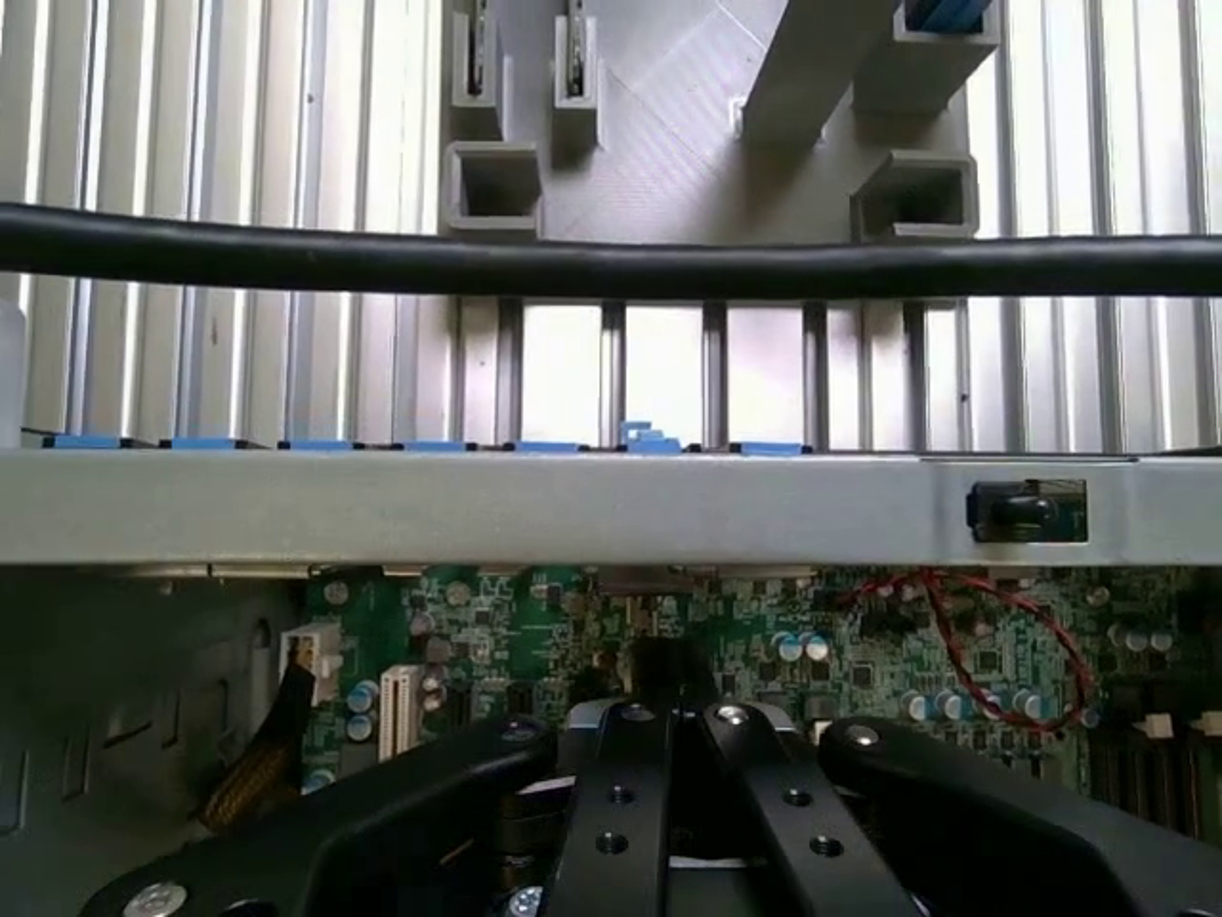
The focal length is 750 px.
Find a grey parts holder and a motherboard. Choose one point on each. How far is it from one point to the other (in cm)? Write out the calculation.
Grey parts holder: at (923, 195), depth ≈ 27.0 cm
Motherboard: at (422, 654), depth ≈ 25.8 cm
Offset in the image plane ≈ 24.0 cm
Depth offset = 27.0 - 25.8 = 1.2 cm
Straight-line distance = √(offset in the image plane² + depth offset²) = √(24.0² + 1.2²) = 24.0 cm
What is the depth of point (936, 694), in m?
0.26
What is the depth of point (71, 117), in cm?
28.0
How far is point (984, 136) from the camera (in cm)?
30.4
